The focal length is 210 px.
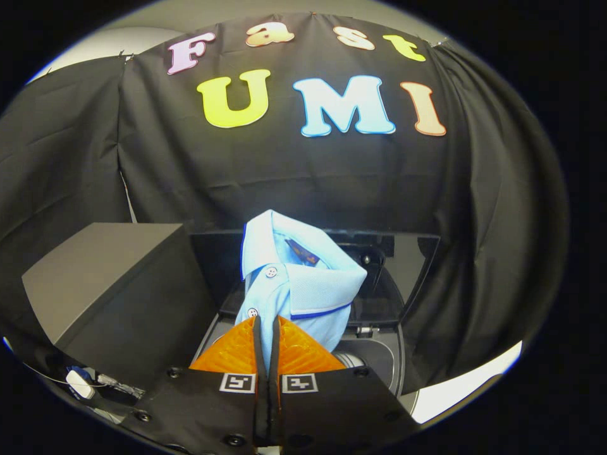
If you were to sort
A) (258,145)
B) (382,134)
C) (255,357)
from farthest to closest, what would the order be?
1. (258,145)
2. (382,134)
3. (255,357)

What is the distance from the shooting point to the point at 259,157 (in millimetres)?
777

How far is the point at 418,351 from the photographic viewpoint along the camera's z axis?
0.726 meters

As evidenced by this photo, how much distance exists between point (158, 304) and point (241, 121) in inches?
31.46

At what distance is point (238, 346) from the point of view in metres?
0.091

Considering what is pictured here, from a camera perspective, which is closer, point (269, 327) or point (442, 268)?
point (269, 327)

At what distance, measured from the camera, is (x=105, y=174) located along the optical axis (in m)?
0.629

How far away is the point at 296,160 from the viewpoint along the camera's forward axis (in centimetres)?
76.5

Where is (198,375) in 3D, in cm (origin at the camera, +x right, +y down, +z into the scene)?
(-3.9, 6.8, 5.3)

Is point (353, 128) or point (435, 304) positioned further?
point (435, 304)

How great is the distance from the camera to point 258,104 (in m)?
0.680

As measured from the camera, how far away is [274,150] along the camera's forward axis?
75.9 centimetres

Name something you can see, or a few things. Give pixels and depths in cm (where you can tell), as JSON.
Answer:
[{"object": "raised lid", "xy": [404, 265]}, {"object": "light blue shirt", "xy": [296, 278]}, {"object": "grey box", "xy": [113, 285], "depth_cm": 17.0}, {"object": "washing machine", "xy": [380, 359], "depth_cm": 26.7}]

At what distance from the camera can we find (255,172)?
80.4 cm

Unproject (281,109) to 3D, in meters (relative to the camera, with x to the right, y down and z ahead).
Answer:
(-0.066, -0.531, 0.681)

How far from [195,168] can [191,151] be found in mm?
95

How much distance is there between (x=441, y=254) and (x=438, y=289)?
0.195 metres

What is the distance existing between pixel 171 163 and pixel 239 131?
0.372m
